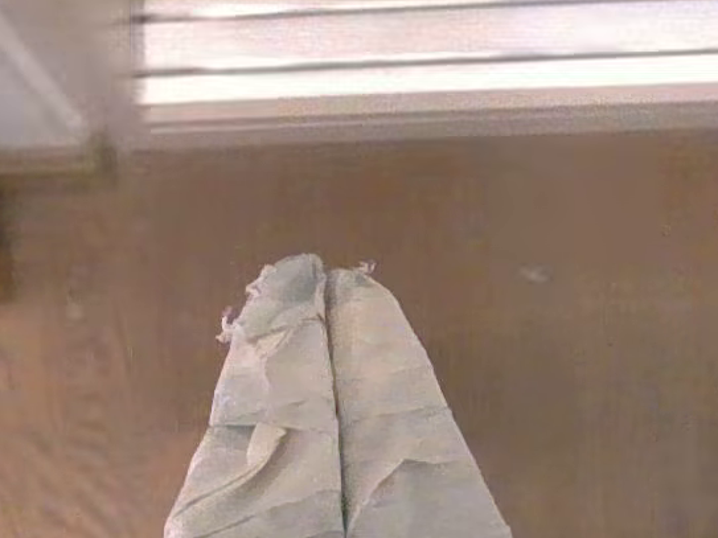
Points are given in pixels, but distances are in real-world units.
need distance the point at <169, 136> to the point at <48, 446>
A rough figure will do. 260mm
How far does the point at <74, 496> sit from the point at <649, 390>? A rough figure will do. 443mm
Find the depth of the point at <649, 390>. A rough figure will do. 675mm
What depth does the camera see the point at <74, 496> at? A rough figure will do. 629mm
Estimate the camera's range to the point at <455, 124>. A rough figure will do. 686mm
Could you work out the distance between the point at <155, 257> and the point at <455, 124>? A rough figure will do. 254mm
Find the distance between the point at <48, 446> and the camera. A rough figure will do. 635mm
